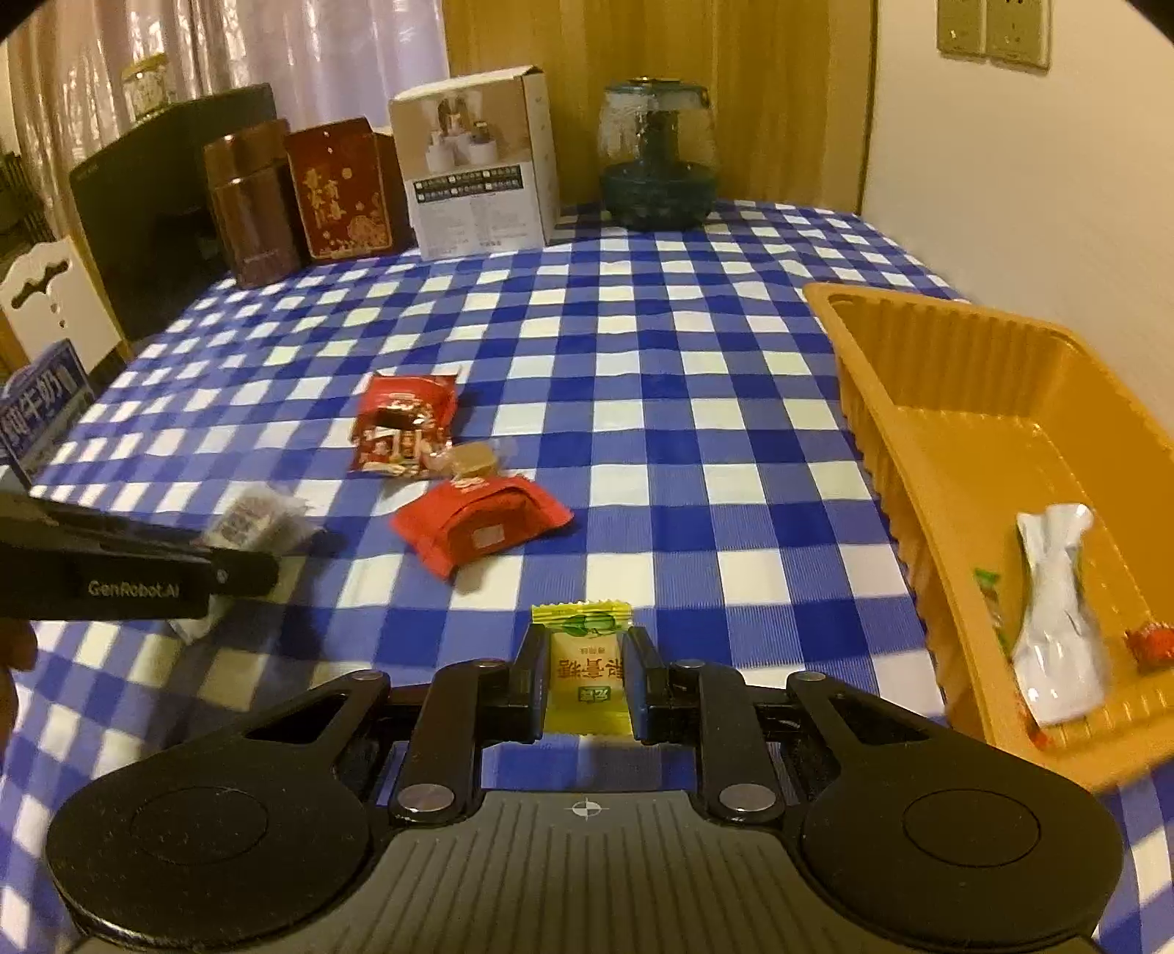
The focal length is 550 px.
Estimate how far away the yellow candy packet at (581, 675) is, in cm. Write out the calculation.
Actual span ≈ 3.4 cm
Opposite edges: (581, 602), (581, 734)
Apparent span = 734 − 602 = 132 px
Distance from the camera = focal length × actual span / apparent span = 550 × 3.4 / 132 = 14.2 cm
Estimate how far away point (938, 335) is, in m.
0.26
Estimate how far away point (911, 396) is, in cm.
28.5
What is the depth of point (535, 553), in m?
0.23
